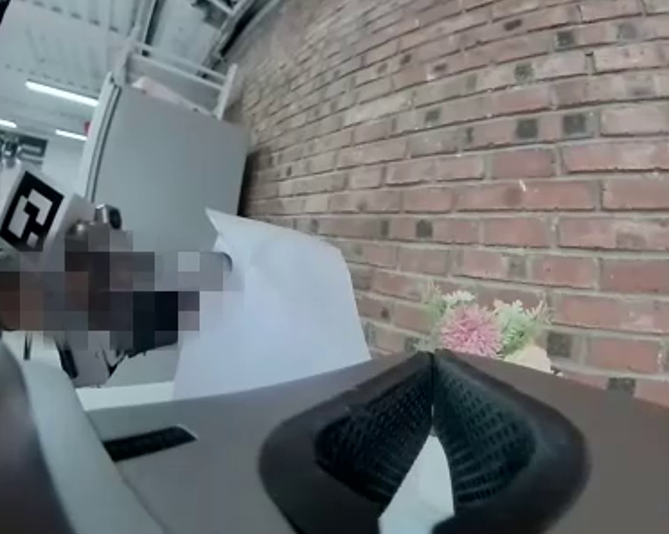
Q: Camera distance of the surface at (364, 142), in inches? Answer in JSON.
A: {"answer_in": 25.6}
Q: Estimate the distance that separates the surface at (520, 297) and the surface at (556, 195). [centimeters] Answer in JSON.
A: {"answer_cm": 17.9}
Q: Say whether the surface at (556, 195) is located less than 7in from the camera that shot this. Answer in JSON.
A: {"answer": false}
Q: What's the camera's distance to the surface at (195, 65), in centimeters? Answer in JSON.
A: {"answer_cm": 136.1}
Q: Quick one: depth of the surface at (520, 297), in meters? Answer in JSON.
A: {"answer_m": 0.371}
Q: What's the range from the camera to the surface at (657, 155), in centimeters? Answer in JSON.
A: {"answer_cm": 18.1}
